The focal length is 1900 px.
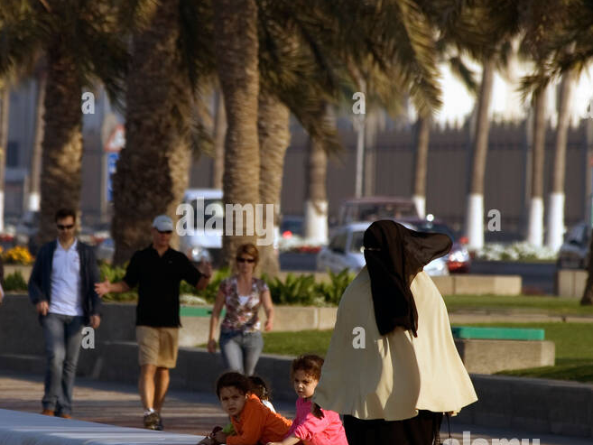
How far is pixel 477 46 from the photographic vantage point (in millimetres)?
27224

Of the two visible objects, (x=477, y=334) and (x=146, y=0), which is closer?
(x=477, y=334)

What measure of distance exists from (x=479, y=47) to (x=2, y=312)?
808cm

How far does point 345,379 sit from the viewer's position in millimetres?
8149

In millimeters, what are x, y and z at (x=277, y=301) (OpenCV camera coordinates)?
(-238, 987, 23820)

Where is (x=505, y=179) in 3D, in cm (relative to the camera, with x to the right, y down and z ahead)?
(767, -159, 6995)

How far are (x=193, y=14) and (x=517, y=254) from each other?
2772 cm

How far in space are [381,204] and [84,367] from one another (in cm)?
2841

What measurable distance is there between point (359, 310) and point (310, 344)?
1302 cm

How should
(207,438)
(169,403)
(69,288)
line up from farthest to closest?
(169,403) > (69,288) > (207,438)

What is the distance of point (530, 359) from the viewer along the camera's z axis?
60.3ft

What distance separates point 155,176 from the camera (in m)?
25.9

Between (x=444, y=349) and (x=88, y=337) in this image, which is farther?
(x=88, y=337)

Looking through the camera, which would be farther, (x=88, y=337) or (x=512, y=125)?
(x=512, y=125)

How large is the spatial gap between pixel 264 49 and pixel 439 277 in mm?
6731

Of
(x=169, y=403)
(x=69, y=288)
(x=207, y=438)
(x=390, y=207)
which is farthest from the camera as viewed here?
(x=390, y=207)

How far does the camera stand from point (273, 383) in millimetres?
19208

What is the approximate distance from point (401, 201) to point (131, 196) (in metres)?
25.2

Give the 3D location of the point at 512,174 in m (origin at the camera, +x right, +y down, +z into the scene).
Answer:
(7.86, -1.74, 69.59)

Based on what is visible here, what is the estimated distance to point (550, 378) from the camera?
17.7 m

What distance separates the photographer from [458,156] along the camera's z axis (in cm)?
7141

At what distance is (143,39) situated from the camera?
2578 centimetres

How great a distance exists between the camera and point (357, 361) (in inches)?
319
